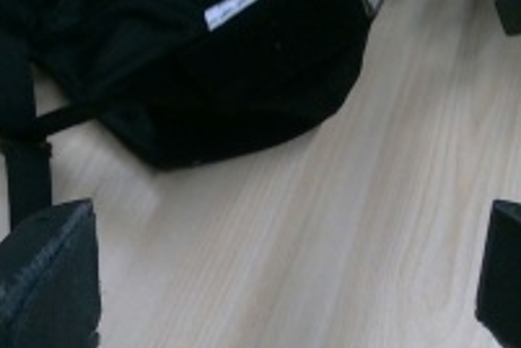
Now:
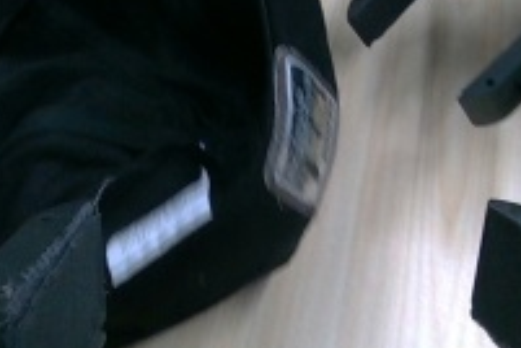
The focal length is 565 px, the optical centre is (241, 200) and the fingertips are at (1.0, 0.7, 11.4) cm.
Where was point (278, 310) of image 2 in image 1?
[319, 162]
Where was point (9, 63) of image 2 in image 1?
out of view
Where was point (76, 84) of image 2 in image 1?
out of view
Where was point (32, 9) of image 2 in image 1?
out of view
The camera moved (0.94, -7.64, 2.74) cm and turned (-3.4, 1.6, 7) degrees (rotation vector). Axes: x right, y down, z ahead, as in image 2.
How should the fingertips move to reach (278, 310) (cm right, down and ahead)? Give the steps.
Same point in image 1: (319, 162)
Lens distortion: small
With the camera's turn undone = (319, 162) rotated by (3.4, -1.6, -7) degrees = (296, 120)
Shift in y = 120 - 310 = -190 px
Pixels from centre = 120 - 200 = -80 px
Depth = (focal length * move down - pixels from centre * move ahead) / shift = (565 * (-7.64) - (-80) * 2.74) / (-190) = (-4316.6 - (-219.2)) / (-190) = -4097.4 / (-190) = 21.6 cm
Right of the camera = (x - centre x) * depth / focal length = (278 - 241) * 21.6 / 565 = 1.4 cm
Down from the camera = (y - centre y) * depth / focal length = (310 - 200) * 21.6 / 565 = 4.2 cm
From the fingertips = (right, down, depth) - fingertips = (1.4, 4.2, 21.6) - (1.0, 0.7, 11.4) = (0.4, 3.5, 10.2) cm
Between the fingers? no
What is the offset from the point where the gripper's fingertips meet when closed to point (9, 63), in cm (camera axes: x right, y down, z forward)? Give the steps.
Same point in image 1: out of view, so can't triangulate
Estimated depth ~ 25.9 cm
Right of the camera = (x - centre x) * depth / focal length = (9 - 241) * 25.9 / 565 = -10.6 cm
Down from the camera = (y - centre y) * depth / focal length = (63 - 200) * 25.9 / 565 = -6.3 cm
From the fingertips = (right, down, depth) - fingertips = (-10.6, -6.3, 25.9) - (1.0, 0.7, 11.4) = (-11.6, -7.0, 14.5) cm
Between the fingers? no
